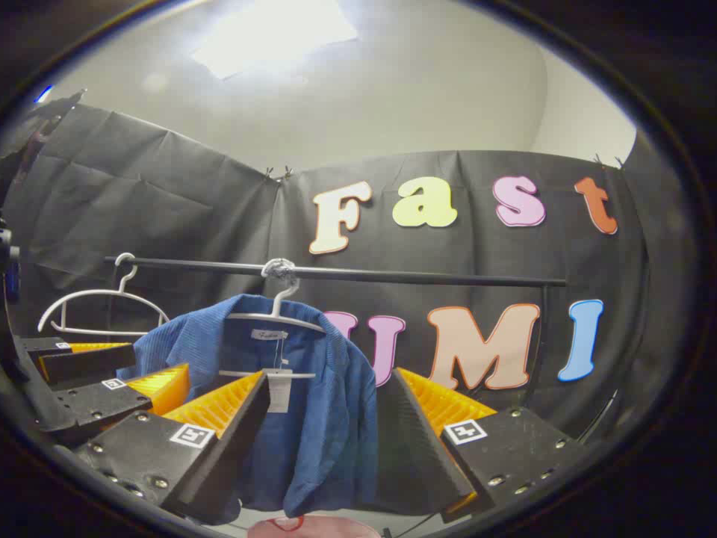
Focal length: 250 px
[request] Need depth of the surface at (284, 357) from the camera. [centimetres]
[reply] Approximately 32 centimetres
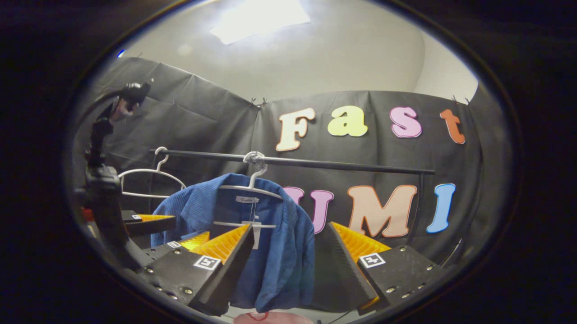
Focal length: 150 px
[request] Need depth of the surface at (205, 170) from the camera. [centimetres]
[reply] Approximately 77 centimetres
